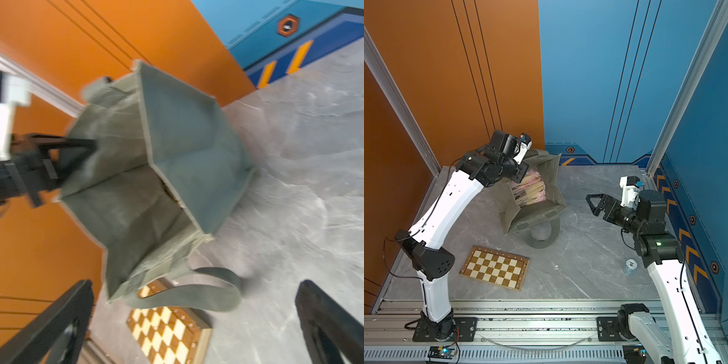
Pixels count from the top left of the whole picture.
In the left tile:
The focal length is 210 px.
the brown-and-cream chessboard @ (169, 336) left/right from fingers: 5.4 centimetres left
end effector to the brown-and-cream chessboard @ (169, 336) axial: 18.9 centimetres
